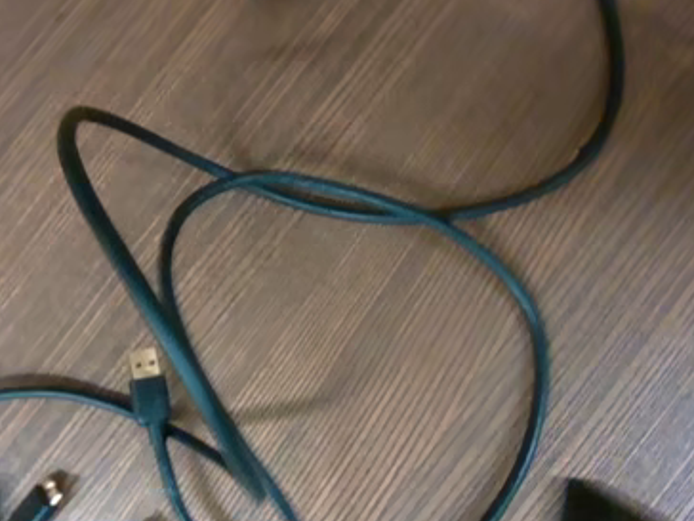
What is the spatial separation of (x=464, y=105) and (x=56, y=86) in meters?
0.203

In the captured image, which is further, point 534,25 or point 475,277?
point 534,25

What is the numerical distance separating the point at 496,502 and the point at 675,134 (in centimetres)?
17.2

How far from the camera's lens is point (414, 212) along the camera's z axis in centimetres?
27.4

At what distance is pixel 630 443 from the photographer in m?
0.253

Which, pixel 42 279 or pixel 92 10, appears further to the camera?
pixel 92 10

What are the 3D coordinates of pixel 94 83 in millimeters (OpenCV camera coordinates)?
(-128, -90, 304)

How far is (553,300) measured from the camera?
267 millimetres

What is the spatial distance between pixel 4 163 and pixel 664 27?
1.040ft

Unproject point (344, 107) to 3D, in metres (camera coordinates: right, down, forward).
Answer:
(-0.002, -0.071, 0.292)

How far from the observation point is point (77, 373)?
0.274 meters

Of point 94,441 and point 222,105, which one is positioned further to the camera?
point 222,105

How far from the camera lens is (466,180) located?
280 millimetres

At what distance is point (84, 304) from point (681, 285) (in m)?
0.260

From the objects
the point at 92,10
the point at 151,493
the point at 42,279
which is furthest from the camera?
the point at 92,10

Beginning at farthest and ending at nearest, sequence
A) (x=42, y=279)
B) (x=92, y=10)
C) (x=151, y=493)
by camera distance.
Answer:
(x=92, y=10)
(x=42, y=279)
(x=151, y=493)

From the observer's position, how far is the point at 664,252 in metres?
0.268

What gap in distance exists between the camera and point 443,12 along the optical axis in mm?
298

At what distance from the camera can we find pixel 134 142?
0.970 ft

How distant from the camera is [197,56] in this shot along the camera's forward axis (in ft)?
0.994

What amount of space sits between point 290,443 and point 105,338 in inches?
3.87

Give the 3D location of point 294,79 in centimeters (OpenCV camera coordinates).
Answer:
(-2.6, -8.6, 29.7)

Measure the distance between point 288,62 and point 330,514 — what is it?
207mm
